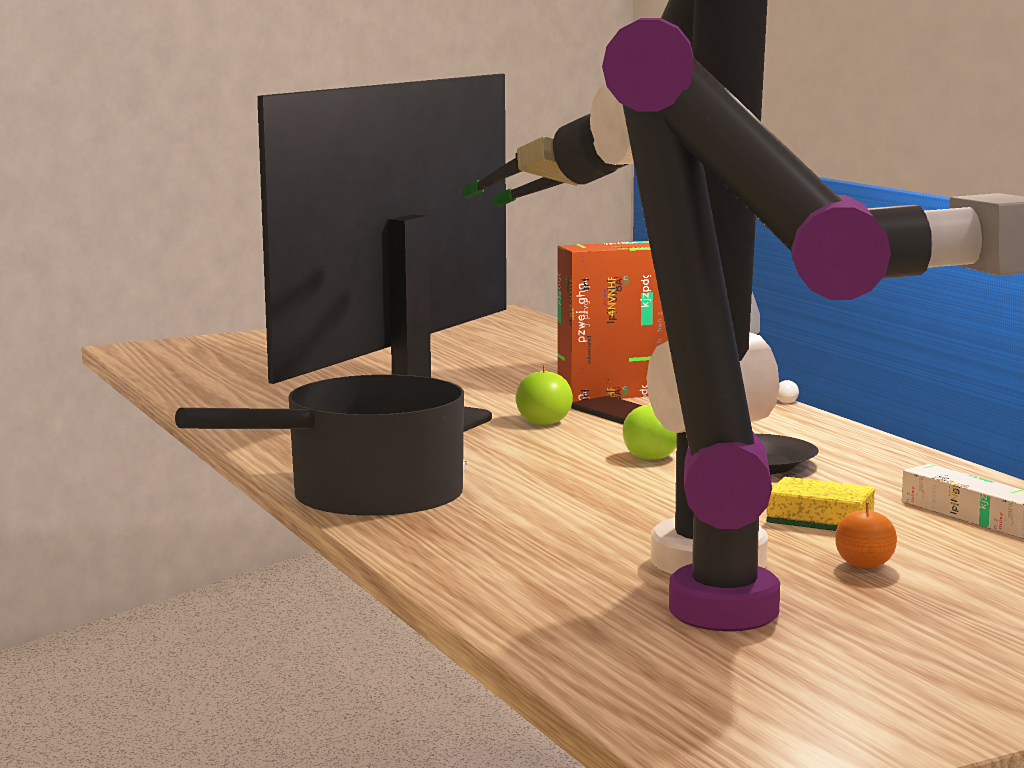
the monitor at <380, 221> distance from viewpoint	216 centimetres
the ball at <788, 391> depth (from camera)	237 centimetres
line length the monitor at <380, 221> to the spot at pixel <613, 395>	45 centimetres
the sponge at <816, 502> z distance from camera	183 centimetres
